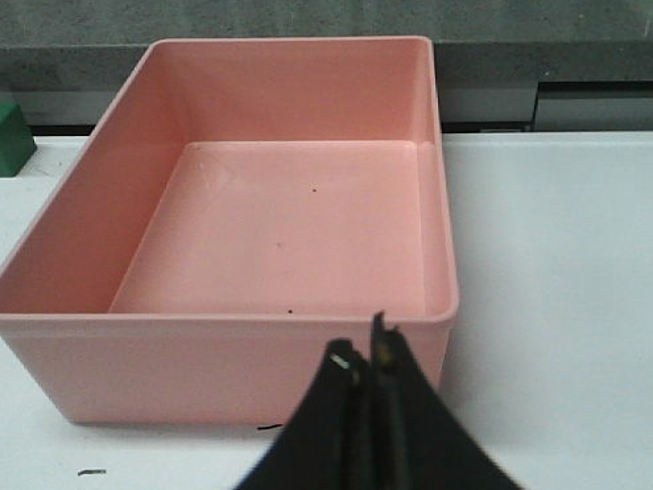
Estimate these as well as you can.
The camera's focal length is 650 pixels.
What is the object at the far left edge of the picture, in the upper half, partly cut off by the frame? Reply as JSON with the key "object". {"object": "green block"}
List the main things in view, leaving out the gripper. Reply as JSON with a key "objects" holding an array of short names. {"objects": ["pink bin", "green block", "white table surface"]}
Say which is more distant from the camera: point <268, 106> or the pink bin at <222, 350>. point <268, 106>
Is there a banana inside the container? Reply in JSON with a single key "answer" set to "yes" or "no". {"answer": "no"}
